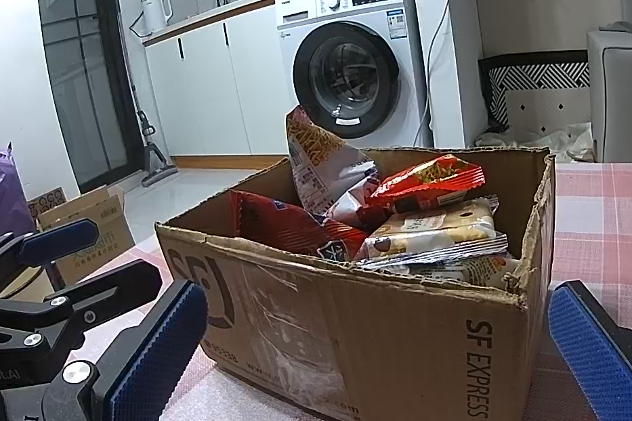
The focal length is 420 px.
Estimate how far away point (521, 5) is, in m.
2.38
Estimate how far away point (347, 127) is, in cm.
211.8
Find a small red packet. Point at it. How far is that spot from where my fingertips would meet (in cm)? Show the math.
Where the fingertips would meet: at (380, 284), depth ≈ 12.9 cm
Small red packet: at (439, 181), depth ≈ 27.8 cm
Ahead = object depth - fingertip depth = 27.8 - 12.9 = 14.9 cm
Right of the fingertips ≈ 4.1 cm
Down from the fingertips ≈ -2.8 cm
Straight-line distance = √(ahead² + right² + down²) = √(14.9² + 4.1² + (-2.8)²) = 15.7 cm
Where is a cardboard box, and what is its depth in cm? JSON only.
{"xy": [428, 365], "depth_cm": 17.1}
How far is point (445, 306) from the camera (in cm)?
15.3
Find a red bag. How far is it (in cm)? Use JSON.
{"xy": [278, 225], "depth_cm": 24.8}
